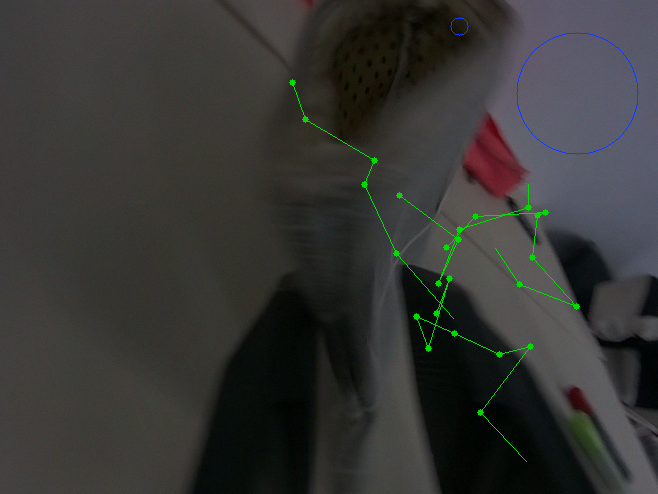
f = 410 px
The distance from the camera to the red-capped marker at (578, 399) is 35cm.
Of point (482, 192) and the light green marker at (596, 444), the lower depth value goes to the light green marker at (596, 444).
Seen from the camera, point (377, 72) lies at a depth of 11cm.
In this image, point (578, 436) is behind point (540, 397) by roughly 26cm.
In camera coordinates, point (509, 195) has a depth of 56cm.
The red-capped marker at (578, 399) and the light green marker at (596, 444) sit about 4cm from each other.
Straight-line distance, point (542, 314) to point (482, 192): 16cm.
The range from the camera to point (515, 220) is 53cm.
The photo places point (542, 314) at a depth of 40cm.
